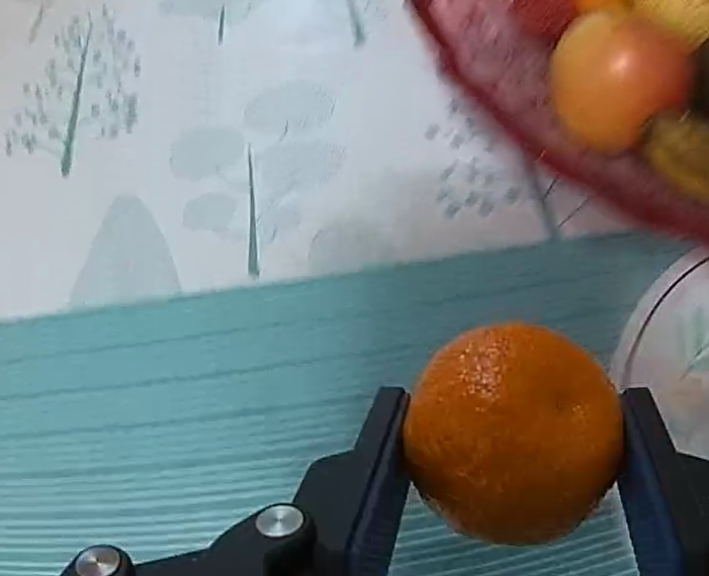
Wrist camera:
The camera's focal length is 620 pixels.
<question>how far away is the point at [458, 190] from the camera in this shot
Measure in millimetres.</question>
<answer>269 millimetres.</answer>
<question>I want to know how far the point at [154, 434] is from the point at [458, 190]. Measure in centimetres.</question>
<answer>16.5 centimetres.</answer>
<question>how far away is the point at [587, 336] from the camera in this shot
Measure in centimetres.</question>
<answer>23.5 centimetres.</answer>
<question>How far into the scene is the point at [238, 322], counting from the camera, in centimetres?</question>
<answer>24.9 centimetres.</answer>
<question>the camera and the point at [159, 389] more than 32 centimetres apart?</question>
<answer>No.</answer>
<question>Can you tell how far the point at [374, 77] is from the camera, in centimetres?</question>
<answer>30.2 centimetres.</answer>
